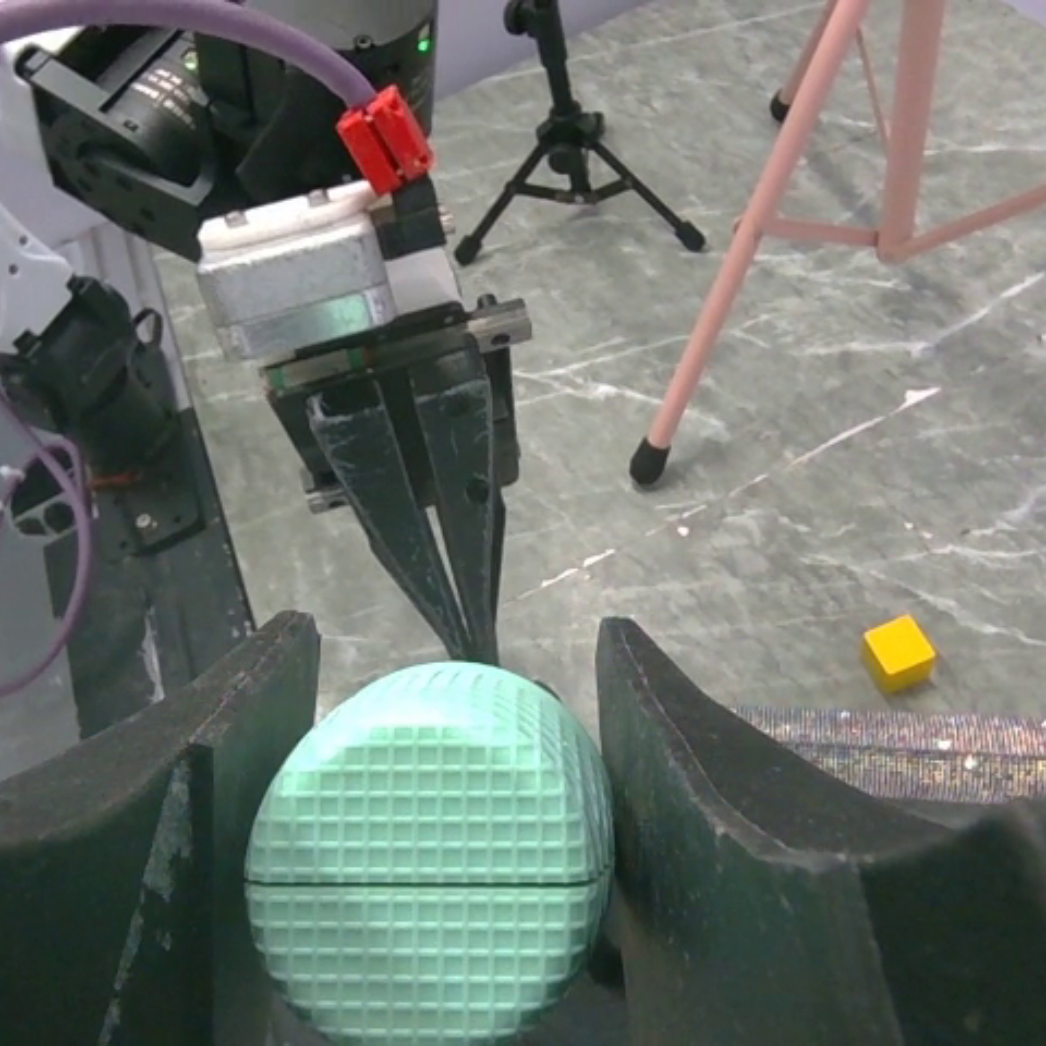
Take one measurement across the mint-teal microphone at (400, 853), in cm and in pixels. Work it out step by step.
Physical size ≈ 3.9 cm
Edge pixels: (247, 853), (613, 853)
Apparent size = 613 − 247 = 366 px
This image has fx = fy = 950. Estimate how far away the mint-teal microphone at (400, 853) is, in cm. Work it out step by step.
Distance = focal length × physical size ÷ apparent size = 950 × 3.9 ÷ 366 = 10.1 cm
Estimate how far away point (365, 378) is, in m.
0.265
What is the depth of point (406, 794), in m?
0.100
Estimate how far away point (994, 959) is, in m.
0.037
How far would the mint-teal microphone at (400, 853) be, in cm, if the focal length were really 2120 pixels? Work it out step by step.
Distance = focal length × physical size ÷ apparent size = 2120 × 3.9 ÷ 366 = 22.6 cm
